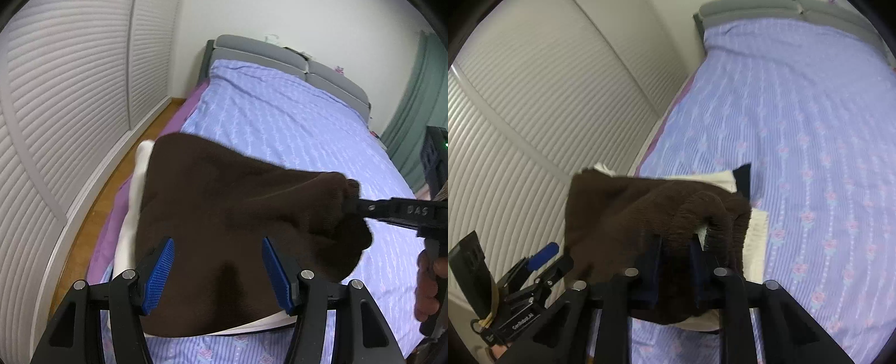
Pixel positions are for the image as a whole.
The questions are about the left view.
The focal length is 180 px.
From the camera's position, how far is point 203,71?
143.2cm

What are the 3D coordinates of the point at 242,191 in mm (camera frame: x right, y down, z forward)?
(19, 10, 191)

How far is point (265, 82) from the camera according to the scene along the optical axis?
109.0cm

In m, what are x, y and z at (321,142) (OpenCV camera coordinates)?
(0.418, -0.174, 0.681)

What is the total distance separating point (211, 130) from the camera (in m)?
0.535

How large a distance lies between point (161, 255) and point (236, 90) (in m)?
1.033

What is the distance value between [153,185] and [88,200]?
3.073ft

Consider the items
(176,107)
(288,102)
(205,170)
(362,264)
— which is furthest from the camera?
(176,107)

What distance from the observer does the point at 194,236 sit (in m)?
0.159

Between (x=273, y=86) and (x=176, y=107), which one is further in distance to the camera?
(x=176, y=107)

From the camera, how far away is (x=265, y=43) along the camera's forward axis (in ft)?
4.322

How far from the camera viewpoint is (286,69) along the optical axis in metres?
1.347

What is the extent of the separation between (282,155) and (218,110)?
323mm

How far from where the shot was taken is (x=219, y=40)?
1.299m

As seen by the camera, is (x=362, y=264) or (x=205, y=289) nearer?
(x=205, y=289)

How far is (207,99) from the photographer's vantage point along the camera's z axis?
75.8cm

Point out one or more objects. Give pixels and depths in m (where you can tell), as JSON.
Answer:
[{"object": "bed", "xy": [293, 118], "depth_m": 0.793}, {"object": "green curtain", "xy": [425, 105]}, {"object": "grey headboard", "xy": [264, 53], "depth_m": 1.324}, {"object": "cream folded garment", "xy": [131, 214]}, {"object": "dark brown ribbed pants", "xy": [235, 217], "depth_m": 0.174}]
